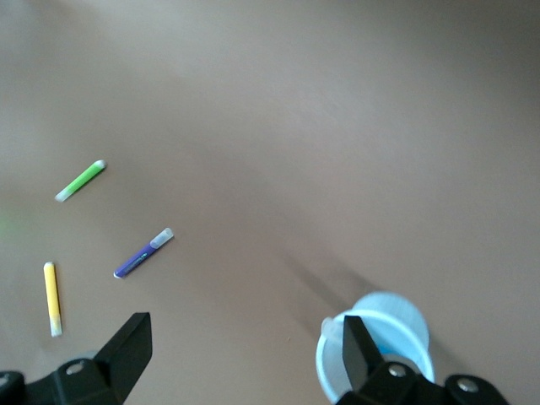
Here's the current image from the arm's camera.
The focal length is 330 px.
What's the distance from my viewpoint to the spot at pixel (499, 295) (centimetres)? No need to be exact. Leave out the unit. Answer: 29
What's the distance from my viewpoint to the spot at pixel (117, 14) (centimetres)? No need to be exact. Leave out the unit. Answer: 57
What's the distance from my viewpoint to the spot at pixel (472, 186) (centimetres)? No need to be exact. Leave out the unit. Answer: 31
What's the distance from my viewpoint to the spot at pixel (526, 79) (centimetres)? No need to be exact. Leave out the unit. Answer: 30
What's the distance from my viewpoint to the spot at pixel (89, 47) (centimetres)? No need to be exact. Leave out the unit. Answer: 60
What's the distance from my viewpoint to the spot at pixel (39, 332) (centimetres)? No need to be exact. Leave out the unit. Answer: 61
